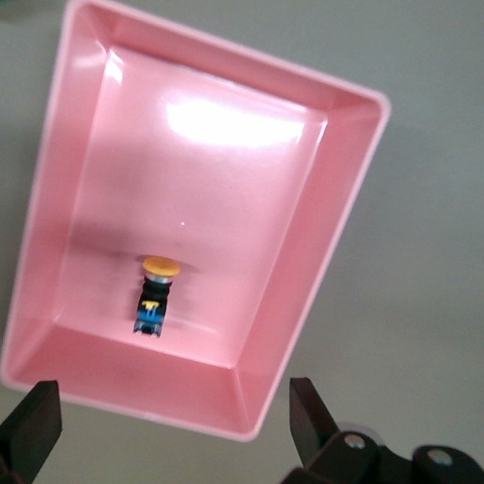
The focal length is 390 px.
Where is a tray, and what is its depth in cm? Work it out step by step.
Position in the image: (53, 193)
Edge pixels: (144, 417), (231, 43)
Span in pixels = sqrt((231 - 144)^2 + (417 - 43)^2) = 384 px
True span: about 32.3 cm
Depth = focal length * true span / span in pixels = 390 * 32.3 / 384 = 32.8 cm
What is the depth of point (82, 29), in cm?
28.7
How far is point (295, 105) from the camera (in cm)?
37.6
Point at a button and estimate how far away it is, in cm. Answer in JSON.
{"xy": [156, 298], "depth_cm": 39.3}
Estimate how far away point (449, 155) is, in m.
0.395
